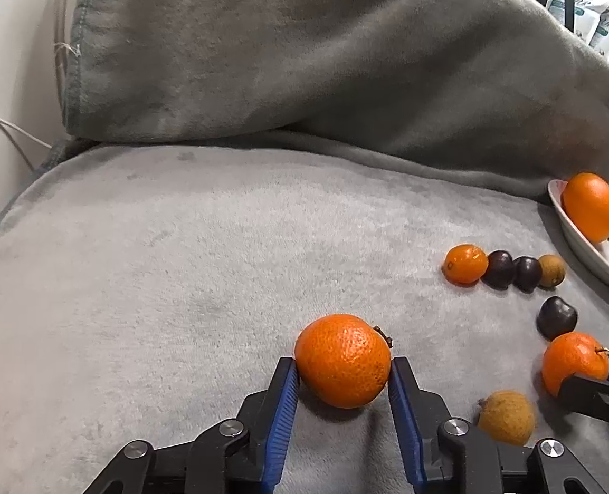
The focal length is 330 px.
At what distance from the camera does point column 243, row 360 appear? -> 12.9 cm
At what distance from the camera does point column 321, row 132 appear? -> 26.9 cm
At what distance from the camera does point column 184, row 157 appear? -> 23.7 cm
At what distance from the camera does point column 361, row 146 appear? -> 28.1 cm
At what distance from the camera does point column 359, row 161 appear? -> 27.2 cm
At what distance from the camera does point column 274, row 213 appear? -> 20.1 cm
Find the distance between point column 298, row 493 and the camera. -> 9.1 cm
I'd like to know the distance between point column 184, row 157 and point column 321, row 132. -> 11.5 cm
